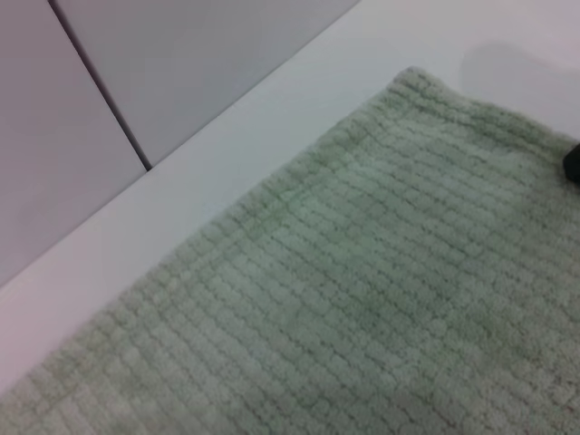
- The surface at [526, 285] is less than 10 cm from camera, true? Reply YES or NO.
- NO
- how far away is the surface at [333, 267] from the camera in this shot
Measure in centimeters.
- Looks like 27.6 cm.
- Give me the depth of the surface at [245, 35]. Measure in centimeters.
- Approximately 35.8 cm.
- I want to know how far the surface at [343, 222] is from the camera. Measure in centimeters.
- About 29.3 cm.
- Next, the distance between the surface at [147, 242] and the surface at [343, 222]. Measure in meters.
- Close to 0.113 m.
